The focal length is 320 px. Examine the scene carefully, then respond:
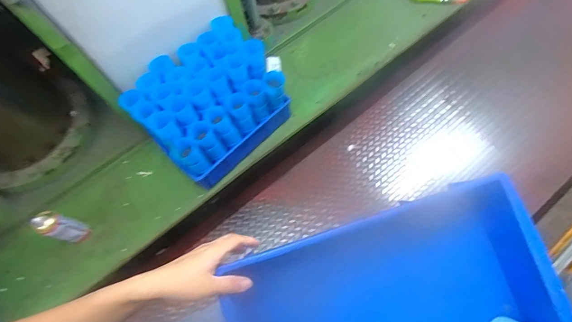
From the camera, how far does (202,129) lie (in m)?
0.913

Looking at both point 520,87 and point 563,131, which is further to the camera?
point 520,87

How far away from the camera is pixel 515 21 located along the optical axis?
1682 millimetres

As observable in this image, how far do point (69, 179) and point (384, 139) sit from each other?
4.195ft

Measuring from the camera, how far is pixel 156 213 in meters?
1.049

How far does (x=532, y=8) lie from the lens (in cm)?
168.8

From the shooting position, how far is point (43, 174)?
1.056m

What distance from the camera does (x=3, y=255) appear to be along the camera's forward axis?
1.013m

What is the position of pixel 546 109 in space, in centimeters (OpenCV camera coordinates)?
(119.6, -23.4, 145.1)

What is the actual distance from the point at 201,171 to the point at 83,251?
45.6 cm

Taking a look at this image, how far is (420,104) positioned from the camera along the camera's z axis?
1.580 metres

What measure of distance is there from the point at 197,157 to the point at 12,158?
2.064 ft

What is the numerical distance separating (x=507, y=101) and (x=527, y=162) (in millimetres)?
341

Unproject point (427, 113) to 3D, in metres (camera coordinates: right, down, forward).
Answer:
(0.691, -0.231, 1.555)

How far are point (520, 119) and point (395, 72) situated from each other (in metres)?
0.608

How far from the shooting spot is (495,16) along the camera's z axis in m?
1.735

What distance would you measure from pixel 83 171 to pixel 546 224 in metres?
2.200

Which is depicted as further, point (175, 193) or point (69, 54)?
point (175, 193)

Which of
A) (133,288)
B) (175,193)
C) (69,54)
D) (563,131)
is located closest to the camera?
(133,288)

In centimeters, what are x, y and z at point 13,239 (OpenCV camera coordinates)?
(-83.4, 23.9, 101.6)

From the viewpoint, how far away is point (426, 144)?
149.3 centimetres

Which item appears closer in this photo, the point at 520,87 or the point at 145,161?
the point at 145,161

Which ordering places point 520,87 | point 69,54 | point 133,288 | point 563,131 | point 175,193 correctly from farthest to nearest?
point 520,87
point 563,131
point 175,193
point 69,54
point 133,288
